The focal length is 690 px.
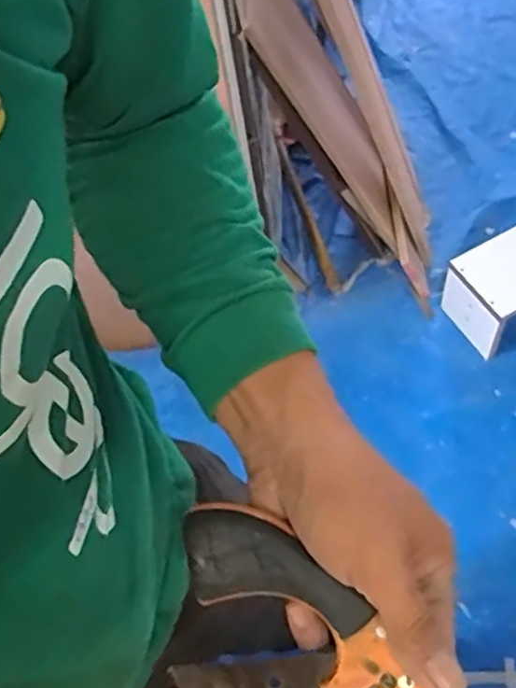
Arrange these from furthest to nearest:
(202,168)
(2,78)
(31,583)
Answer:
1. (202,168)
2. (31,583)
3. (2,78)

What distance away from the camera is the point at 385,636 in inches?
12.72

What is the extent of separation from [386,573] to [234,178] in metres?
0.226

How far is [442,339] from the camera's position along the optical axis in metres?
1.630

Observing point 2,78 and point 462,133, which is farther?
point 462,133

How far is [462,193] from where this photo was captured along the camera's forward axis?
1862mm

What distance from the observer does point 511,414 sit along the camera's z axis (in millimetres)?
1510

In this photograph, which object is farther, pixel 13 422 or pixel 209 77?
pixel 209 77

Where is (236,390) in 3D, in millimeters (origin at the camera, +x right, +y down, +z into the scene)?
(-10, 24, 363)

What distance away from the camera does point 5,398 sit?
239 millimetres

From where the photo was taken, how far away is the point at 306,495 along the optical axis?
0.319 metres

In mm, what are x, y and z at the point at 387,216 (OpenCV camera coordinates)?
(305, -299, 1585)

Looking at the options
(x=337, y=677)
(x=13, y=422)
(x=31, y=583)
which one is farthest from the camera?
(x=337, y=677)

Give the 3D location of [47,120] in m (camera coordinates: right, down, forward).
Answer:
(-0.069, -0.074, 0.235)

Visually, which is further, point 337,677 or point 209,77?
point 209,77

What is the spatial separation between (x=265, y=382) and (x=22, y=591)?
143mm

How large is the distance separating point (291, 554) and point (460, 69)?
204.9cm

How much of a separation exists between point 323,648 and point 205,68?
0.307 m

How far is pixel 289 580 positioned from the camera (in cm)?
33.5

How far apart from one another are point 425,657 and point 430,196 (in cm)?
171.8

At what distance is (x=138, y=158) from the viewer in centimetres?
37.0

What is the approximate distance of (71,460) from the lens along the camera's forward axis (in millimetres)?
289

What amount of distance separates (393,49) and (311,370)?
207.6 cm
